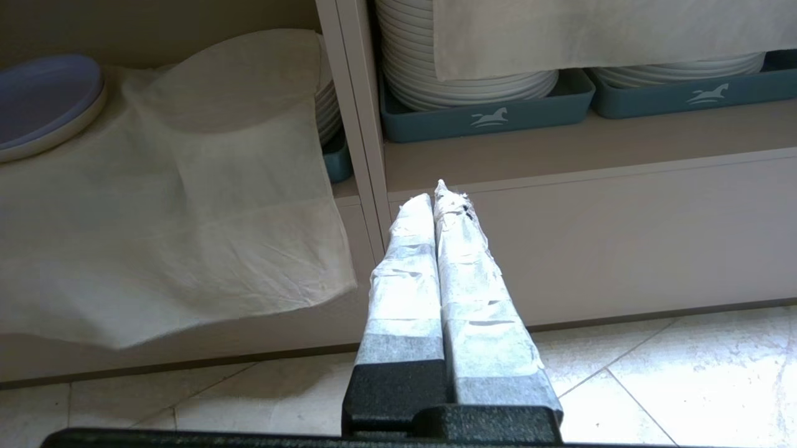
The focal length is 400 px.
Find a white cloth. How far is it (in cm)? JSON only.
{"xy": [172, 232], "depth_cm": 44.2}
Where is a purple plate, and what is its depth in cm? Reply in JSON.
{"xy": [51, 86], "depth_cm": 52.9}
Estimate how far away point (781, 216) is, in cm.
52.1
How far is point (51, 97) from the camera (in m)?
0.510
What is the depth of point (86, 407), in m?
0.719
